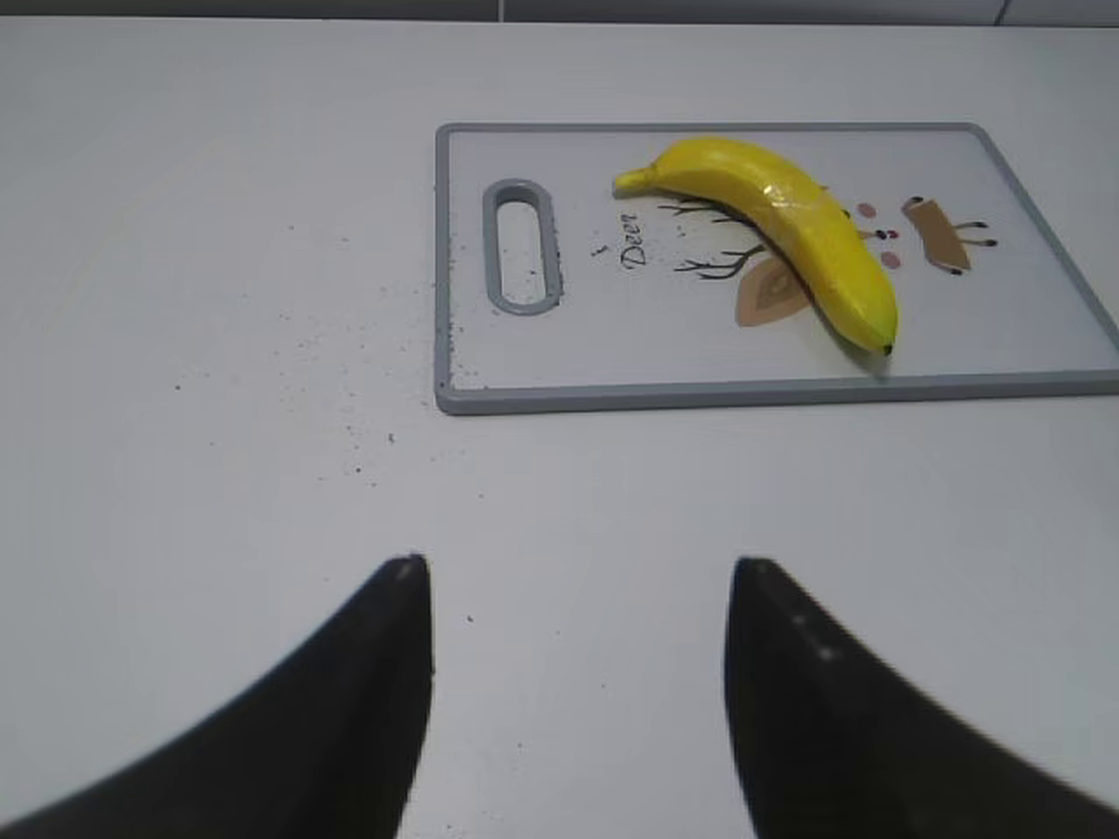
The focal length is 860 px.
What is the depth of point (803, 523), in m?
0.378
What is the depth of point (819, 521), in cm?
37.9
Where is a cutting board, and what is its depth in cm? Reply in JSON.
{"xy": [1049, 263], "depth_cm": 48.3}
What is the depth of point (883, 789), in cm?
6.9
